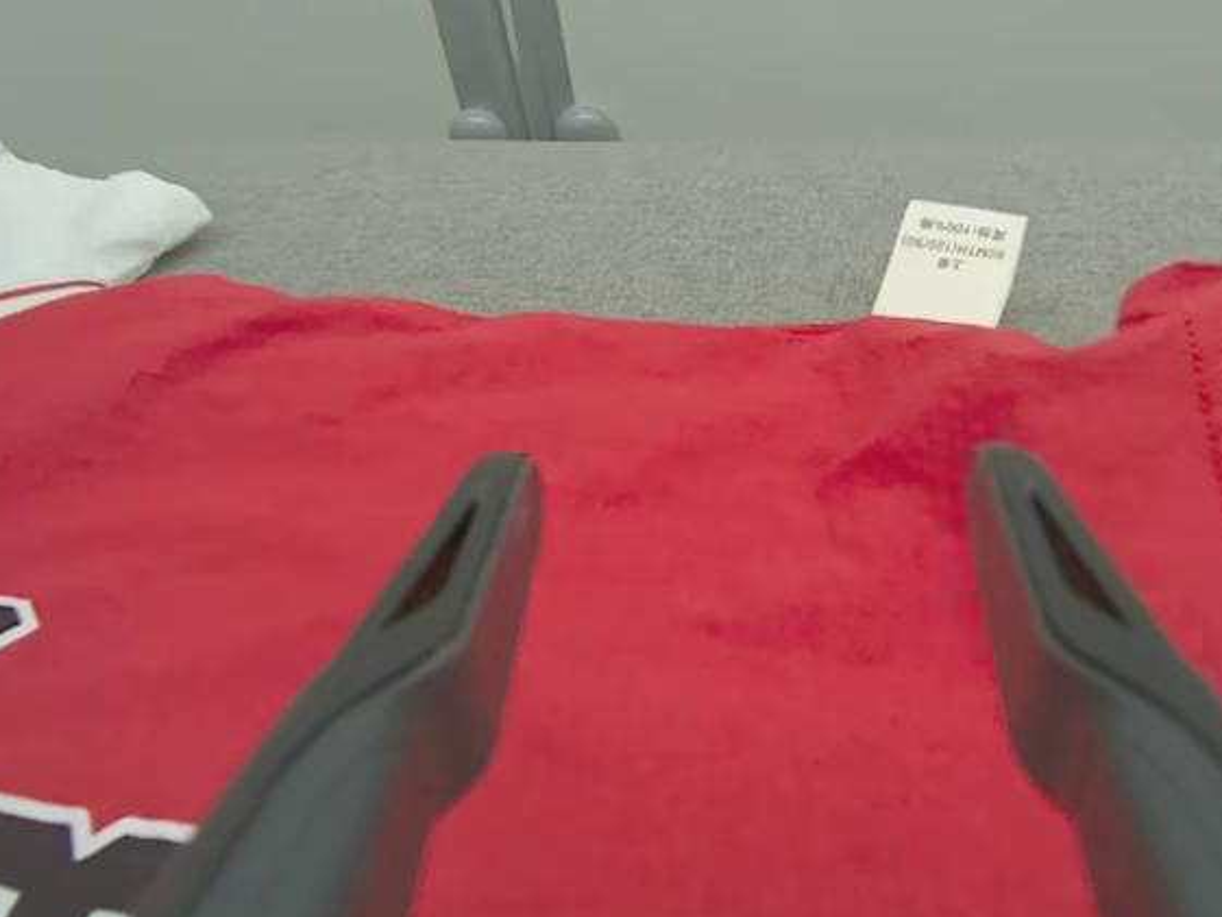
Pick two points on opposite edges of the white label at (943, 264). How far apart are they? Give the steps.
Real size ≈ 2.7 cm
Edges: (890, 256), (1017, 276)
Size in pixels = √((1017 - 890)² + (276 - 256)²) = 129 px
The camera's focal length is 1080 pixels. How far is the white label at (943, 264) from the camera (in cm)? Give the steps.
Depth = focal length × real size / size in pixels = 1080 × 2.7 / 129 = 22.6 cm
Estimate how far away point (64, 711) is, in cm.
17.5
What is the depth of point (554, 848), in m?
0.151
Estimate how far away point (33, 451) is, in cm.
22.1
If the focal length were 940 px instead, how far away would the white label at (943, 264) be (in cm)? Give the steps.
Depth = focal length × real size / size in pixels = 940 × 2.7 / 129 = 19.7 cm
